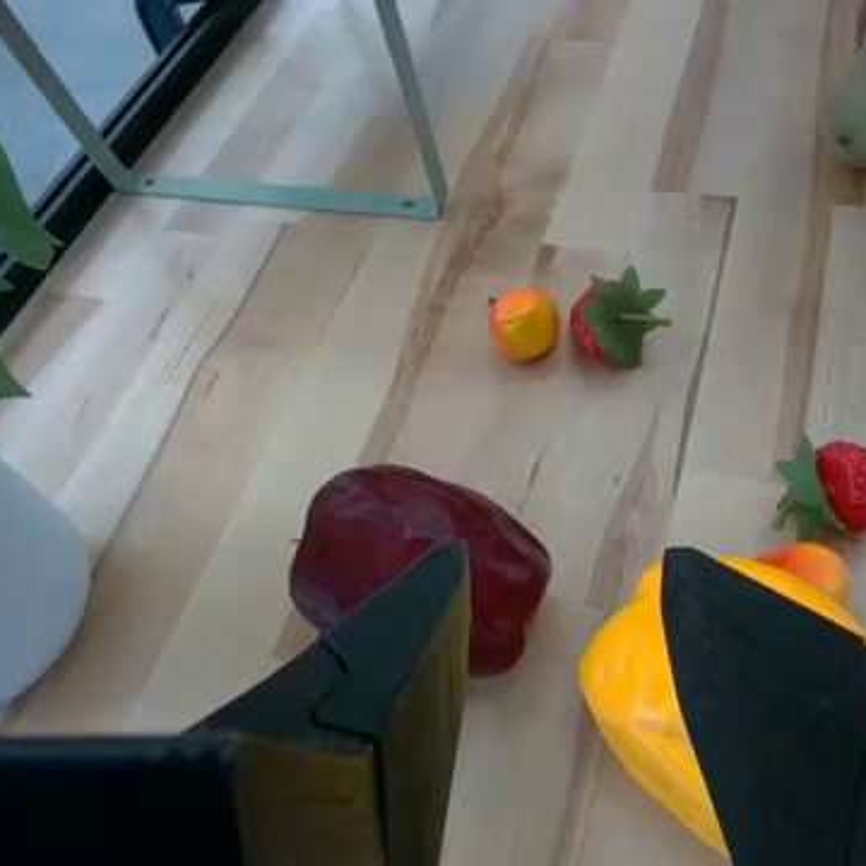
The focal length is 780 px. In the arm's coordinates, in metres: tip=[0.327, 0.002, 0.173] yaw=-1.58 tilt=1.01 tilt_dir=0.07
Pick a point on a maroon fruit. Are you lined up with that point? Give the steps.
Maroon fruit: pixel (376, 525)
Spot straight below the gripper: (592, 825)
Gap right in the picture ≈ -0.061 m
Gap up in the picture ≈ 0.074 m
Picture right, in the arm's axes = (cos(yaw), sin(yaw)) = (cos(-1.58), sin(-1.58)) = (-0.009, -1.000)
Picture up, in the arm's axes = (-sin(yaw), cos(yaw)) = (1.000, -0.009)
Move = gap right × picture right + gap up × picture up = -0.061 × (-0.009, -1.000) + 0.074 × (1.000, -0.009) = (0.075, 0.060) m
Goal = tip + move = (0.327, 0.002) + (0.075, 0.060) = (0.402, 0.062) m
Length of the move = √(0.075² + 0.060²) = 0.096 m
Lined up (within 0.02 m)? 0.096 ≥ 0.02, so no
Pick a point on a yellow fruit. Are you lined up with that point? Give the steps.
Yellow fruit: pixel (643, 694)
Spot straight below the gripper: (592, 825)
Gap right in the picture ≈ 0.016 m
Gap up in the picture ≈ 0.019 m
Picture right, in the arm's axes = (cos(yaw), sin(yaw)) = (cos(-1.58), sin(-1.58)) = (-0.009, -1.000)
Picture up, in the arm's axes = (-sin(yaw), cos(yaw)) = (1.000, -0.009)
Move = gap right × picture right + gap up × picture up = 0.016 × (-0.009, -1.000) + 0.019 × (1.000, -0.009) = (0.019, -0.016) m
Goal = tip + move = (0.327, 0.002) + (0.019, -0.016) = (0.346, -0.014) m
Length of the move = √(0.019² + (-0.016)²) = 0.025 m
Lined up (within 0.02 m)? 0.025 ≥ 0.02, so no
